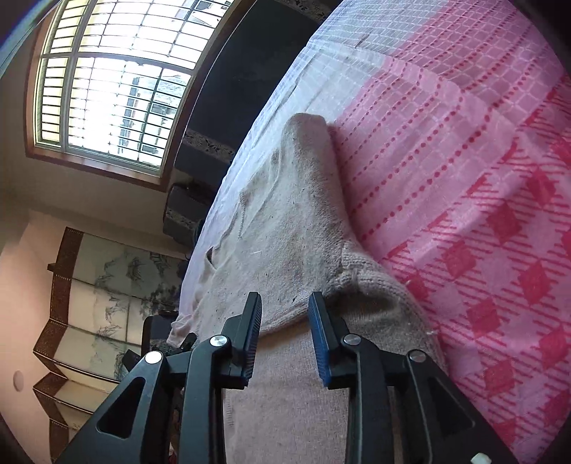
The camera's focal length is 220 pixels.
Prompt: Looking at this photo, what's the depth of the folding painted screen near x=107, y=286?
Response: 162 centimeters.

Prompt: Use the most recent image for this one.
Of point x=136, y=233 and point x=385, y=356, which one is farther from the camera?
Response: Point x=136, y=233.

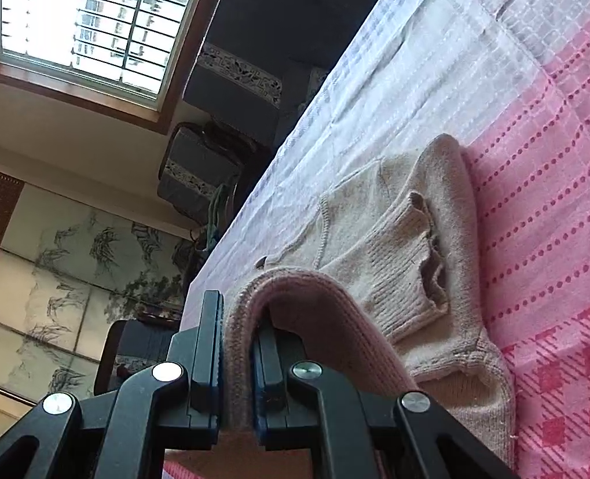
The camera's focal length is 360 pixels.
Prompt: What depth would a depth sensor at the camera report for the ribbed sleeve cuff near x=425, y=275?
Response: 20 centimeters.

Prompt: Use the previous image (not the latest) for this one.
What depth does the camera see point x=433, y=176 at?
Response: 9 centimeters.

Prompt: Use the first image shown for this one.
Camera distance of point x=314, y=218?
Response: 13 centimeters.

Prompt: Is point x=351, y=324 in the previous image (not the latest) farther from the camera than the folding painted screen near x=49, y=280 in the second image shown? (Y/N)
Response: N.

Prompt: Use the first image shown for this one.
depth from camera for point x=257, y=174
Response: 28 centimeters.

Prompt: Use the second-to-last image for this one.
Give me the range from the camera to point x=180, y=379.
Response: 6 centimeters.

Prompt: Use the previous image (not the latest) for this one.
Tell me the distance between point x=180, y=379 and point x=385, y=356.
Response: 8 centimeters.

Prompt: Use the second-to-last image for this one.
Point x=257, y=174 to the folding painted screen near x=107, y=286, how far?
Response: 222 centimeters.

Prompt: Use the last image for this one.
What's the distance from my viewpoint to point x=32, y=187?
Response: 191 centimeters.

